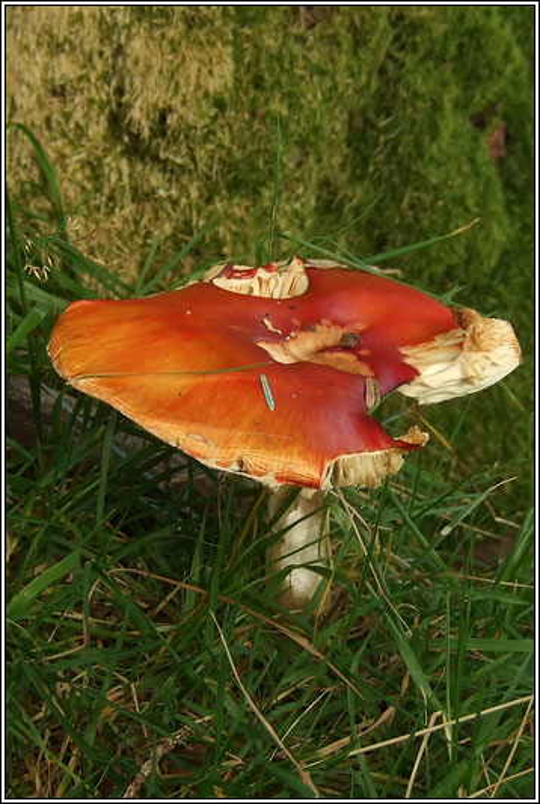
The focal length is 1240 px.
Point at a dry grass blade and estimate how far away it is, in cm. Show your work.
Location: (252, 613)
Edge pixels: (110, 570), (361, 694)
Apparent size = sqrt((361 - 110)**2 + (694 - 570)**2) = 280 px
True size ~ 8.9 cm
Distance = focal length * true size / apparent size = 1240 * 8.9 / 280 = 39.4 cm
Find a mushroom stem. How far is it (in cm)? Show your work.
Location: (299, 546)
Edge pixels: (300, 490), (300, 608)
Apparent size = 608 - 490 = 118 px
True size ~ 4.0 cm
Distance = focal length * true size / apparent size = 1240 * 4.0 / 118 = 42.0 cm
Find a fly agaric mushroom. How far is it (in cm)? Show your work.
Location: (284, 379)
Edge pixels: (53, 361), (510, 370)
Apparent size = sqrt((510 - 53)**2 + (370 - 361)**2) = 457 px
True size ~ 13.7 cm
Distance = focal length * true size / apparent size = 1240 * 13.7 / 457 = 37.2 cm
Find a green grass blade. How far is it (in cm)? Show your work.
Location: (39, 587)
Edge pixels: (6, 616), (79, 552)
Apparent size = sqrt((79 - 6)**2 + (616 - 552)**2) = 97 px
True size ~ 3.1 cm
Distance = focal length * true size / apparent size = 1240 * 3.1 / 97 = 39.6 cm
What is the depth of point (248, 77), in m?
0.507
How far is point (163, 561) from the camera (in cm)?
42.3
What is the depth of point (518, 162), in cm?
56.8
